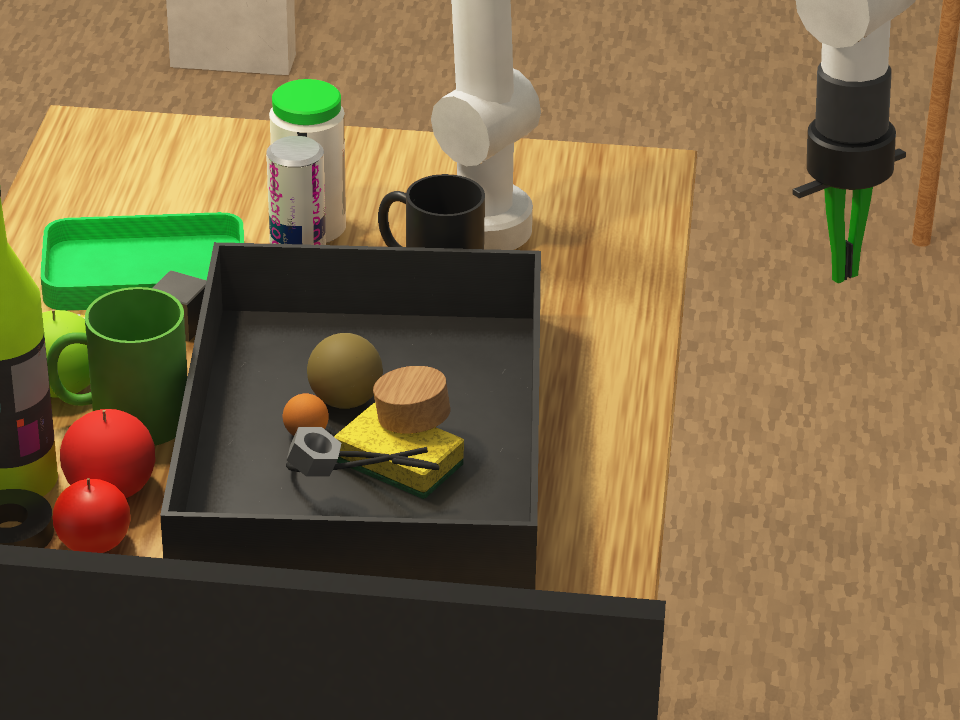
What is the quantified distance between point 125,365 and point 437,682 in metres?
0.58

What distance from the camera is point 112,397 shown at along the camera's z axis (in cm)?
229.1

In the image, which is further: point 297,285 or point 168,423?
point 297,285

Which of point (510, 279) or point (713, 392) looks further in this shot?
point (713, 392)

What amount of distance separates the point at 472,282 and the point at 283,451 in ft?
0.88

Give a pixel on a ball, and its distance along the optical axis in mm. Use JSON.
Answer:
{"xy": [305, 413], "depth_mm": 2300}

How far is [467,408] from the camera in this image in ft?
7.76

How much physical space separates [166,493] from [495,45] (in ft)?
1.89

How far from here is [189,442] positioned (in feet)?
7.40

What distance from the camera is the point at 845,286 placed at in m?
3.97

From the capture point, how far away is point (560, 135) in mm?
4314

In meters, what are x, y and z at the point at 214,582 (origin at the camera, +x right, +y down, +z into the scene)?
(-0.177, 0.148, 1.776)

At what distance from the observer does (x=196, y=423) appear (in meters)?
2.30

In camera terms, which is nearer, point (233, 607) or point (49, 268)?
point (233, 607)

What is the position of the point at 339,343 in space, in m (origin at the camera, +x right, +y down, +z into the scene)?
(-0.123, -0.014, 2.330)

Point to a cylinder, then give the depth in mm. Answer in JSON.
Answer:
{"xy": [411, 399], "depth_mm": 2266}

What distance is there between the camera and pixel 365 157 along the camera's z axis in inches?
107.01

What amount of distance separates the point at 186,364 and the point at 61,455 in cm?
14.8

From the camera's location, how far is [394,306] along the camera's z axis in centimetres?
247.7
